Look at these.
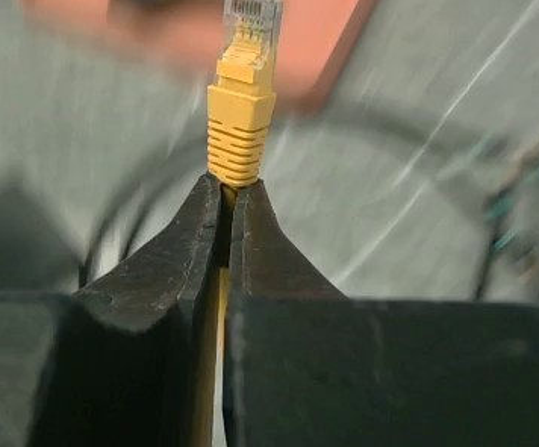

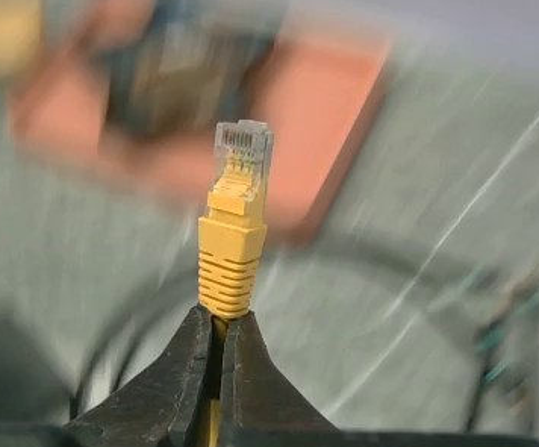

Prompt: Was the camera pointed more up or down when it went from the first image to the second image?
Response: up

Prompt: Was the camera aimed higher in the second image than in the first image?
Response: yes

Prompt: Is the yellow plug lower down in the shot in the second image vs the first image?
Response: yes

